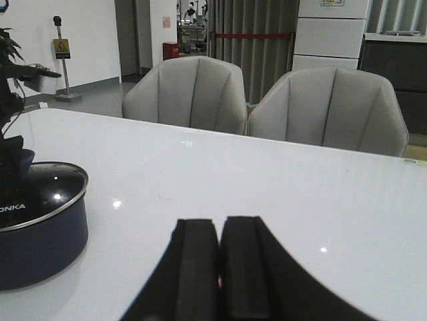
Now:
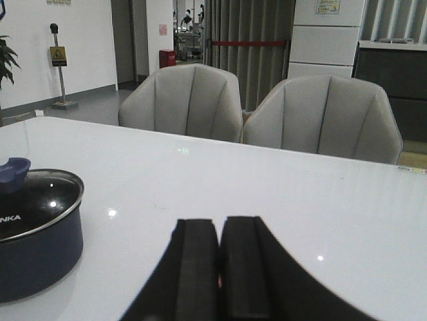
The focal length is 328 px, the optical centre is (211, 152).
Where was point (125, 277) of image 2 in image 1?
[130, 266]
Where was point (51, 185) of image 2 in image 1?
[55, 178]
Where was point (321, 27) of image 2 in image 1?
[327, 18]
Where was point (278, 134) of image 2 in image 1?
[283, 127]
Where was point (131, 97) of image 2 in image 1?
[134, 90]
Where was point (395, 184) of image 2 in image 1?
[400, 176]
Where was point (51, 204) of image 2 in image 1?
[55, 195]
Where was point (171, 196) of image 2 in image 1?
[175, 187]
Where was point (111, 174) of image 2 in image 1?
[115, 165]
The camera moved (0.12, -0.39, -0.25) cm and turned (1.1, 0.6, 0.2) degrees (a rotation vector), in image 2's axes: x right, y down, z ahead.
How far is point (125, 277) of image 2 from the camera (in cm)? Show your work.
In image 1: (130, 266)
Lens distortion: small
With the camera's turn undone = (130, 266) rotated by (-1.1, -0.6, -0.2) degrees = (126, 274)
Parallax in y = 274 − 277 = -3 px, too small to triangulate
Estimated depth ≈ 43.6 cm
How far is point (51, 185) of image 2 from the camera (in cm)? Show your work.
In image 1: (55, 178)
Lens distortion: small
With the camera's turn undone = (55, 178) rotated by (-1.1, -0.6, -0.2) degrees = (51, 185)
Parallax in x = 51 − 51 = 0 px, too small to triangulate
Estimated depth ≈ 46.8 cm
